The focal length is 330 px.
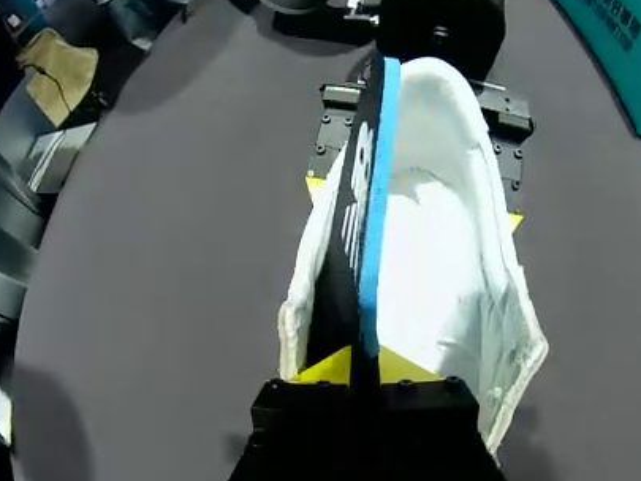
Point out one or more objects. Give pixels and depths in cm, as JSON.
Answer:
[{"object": "insole", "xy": [372, 225], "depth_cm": 9.8}]

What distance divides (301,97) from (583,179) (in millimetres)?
256

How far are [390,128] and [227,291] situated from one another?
0.163 metres

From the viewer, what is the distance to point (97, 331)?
0.221 m

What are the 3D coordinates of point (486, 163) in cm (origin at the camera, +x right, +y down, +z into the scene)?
(6.9, -3.2, 12.5)

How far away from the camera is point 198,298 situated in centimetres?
22.0

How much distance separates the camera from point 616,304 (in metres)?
0.165

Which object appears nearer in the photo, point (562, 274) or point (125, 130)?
point (562, 274)

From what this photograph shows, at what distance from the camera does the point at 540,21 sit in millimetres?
306

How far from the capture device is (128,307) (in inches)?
8.88

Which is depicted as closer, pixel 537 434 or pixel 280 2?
pixel 537 434

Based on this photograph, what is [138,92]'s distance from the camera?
34.1cm

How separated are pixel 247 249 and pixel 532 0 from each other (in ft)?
1.721

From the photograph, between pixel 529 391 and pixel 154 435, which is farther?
pixel 154 435

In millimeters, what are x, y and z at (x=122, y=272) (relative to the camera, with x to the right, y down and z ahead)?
(-162, 27, 239)

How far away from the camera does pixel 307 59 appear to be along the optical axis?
309 millimetres

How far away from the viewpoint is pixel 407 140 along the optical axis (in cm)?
15.6

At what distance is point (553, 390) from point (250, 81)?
0.364 meters
